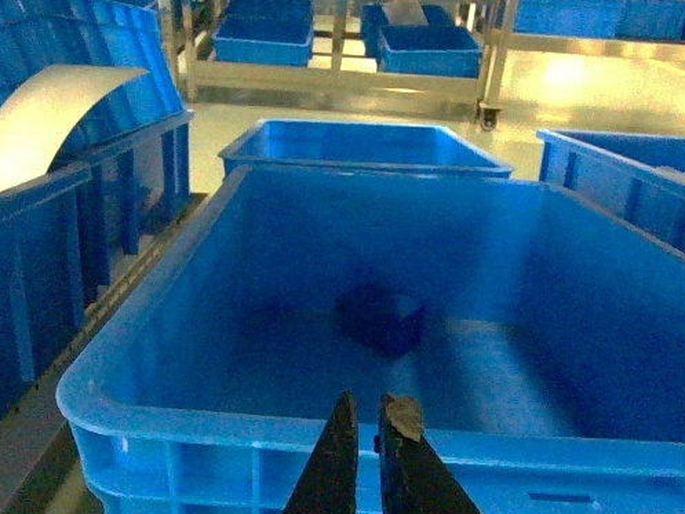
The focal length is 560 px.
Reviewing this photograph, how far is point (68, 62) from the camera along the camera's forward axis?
569 mm

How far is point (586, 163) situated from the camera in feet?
2.699

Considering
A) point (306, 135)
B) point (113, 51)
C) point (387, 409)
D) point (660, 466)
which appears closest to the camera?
point (387, 409)

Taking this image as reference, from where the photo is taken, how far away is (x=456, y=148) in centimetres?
83.4

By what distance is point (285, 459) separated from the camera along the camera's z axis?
16.4cm

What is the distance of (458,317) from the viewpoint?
599 millimetres

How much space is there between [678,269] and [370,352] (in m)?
0.267

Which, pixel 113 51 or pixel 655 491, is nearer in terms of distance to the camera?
pixel 655 491

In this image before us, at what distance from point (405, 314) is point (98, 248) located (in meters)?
0.328

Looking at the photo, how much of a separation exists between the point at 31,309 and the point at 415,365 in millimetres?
332

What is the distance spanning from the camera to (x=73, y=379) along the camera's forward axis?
176 mm

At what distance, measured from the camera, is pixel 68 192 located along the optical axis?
0.480 meters

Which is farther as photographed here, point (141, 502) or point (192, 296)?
point (192, 296)

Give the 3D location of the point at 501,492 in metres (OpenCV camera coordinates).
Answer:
(0.047, 0.071, 0.164)

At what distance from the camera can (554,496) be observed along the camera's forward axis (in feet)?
0.541

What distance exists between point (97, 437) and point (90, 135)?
49.2 centimetres

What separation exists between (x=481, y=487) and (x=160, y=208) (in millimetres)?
754

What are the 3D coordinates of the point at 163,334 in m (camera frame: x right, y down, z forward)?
(-0.082, 0.035, 0.250)

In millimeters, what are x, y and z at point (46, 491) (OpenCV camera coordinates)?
(-185, 147, 332)

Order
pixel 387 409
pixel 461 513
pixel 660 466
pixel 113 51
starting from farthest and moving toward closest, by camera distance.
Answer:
pixel 113 51, pixel 660 466, pixel 387 409, pixel 461 513

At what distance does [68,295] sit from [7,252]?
118 mm

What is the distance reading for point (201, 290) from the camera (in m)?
0.335

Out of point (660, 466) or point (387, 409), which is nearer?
point (387, 409)
